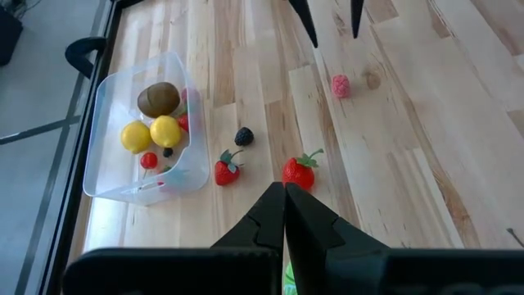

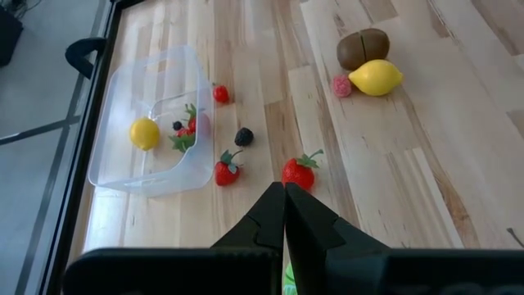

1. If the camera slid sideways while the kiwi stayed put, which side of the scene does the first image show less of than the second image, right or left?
Left
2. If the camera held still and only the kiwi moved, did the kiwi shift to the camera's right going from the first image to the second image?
Yes
